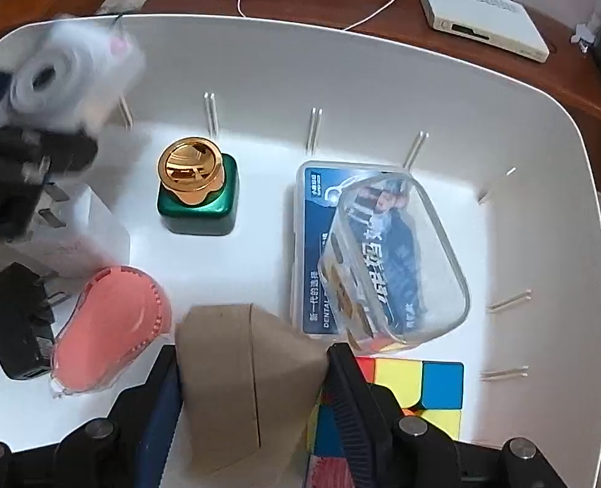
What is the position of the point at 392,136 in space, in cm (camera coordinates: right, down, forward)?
(5.0, -5.8, 19.6)

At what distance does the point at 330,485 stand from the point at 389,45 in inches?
6.72

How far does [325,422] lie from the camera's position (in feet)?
0.375

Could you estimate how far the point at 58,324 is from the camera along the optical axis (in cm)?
16.8

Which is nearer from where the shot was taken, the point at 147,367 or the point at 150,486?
the point at 150,486

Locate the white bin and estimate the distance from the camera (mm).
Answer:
(560,166), 148 mm

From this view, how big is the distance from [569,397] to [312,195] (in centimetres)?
14.1

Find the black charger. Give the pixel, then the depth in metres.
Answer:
(20, 320), 0.146 metres

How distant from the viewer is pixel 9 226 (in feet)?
0.244

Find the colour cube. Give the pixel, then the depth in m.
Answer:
(412,394), 0.121 m

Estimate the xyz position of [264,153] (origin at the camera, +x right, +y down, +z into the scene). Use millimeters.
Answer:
(-20, -52, 215)

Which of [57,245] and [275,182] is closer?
[57,245]

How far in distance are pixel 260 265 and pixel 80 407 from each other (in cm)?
11.9

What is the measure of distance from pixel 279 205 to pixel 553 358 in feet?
0.511

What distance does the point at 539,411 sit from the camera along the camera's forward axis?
0.418 ft

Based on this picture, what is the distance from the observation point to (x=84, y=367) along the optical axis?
0.147 m

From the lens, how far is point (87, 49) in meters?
0.121

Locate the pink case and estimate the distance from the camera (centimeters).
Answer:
(113,329), 15.4 centimeters

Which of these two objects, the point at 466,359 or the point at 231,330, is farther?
the point at 466,359

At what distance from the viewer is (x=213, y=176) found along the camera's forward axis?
6.47 inches

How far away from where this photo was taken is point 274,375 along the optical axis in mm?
104

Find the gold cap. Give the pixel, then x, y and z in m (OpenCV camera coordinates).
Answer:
(197, 190), at (-0.046, -0.024, 0.167)
